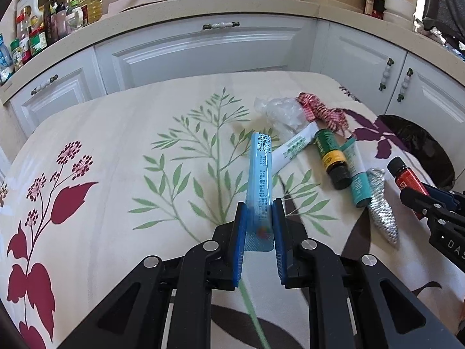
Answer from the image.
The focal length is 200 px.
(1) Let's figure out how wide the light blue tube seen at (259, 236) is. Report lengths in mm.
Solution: 16 mm wide.
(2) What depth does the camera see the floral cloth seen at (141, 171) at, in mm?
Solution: 181 mm, roughly.
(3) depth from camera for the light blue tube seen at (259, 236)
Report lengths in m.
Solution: 0.113 m from the camera.
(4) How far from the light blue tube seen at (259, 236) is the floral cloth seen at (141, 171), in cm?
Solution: Best guess: 14.6 cm.
